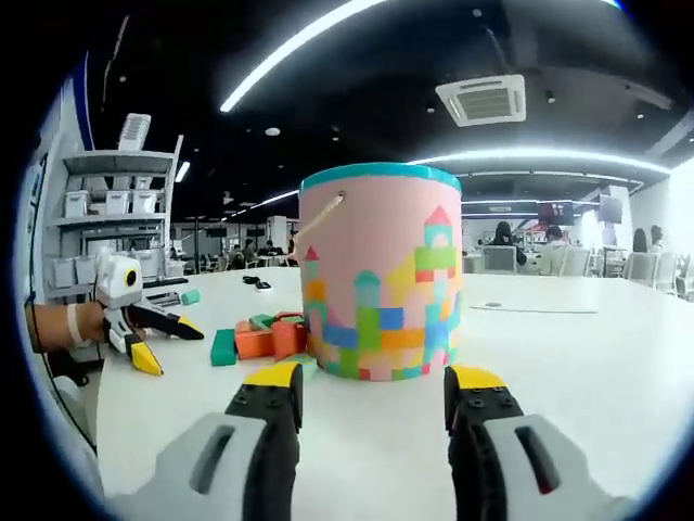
(1) Give the depth of pixel column 244, row 325 relative to the camera. In mm, please. Tell me briefly.
Solution: I'd say 265 mm.
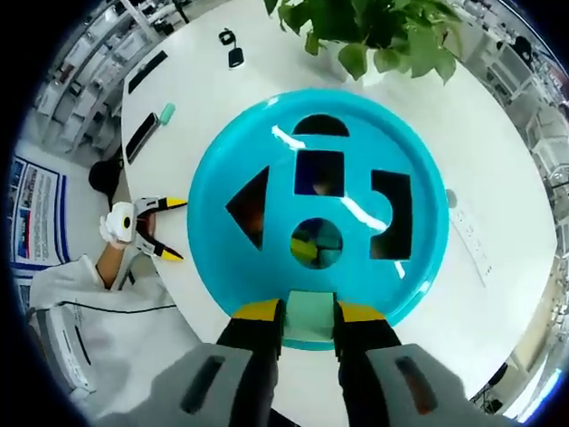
(2) Give the depth of pixel column 327, row 193 relative to the camera. In mm, please. Tell me briefly.
Solution: I'd say 127 mm.
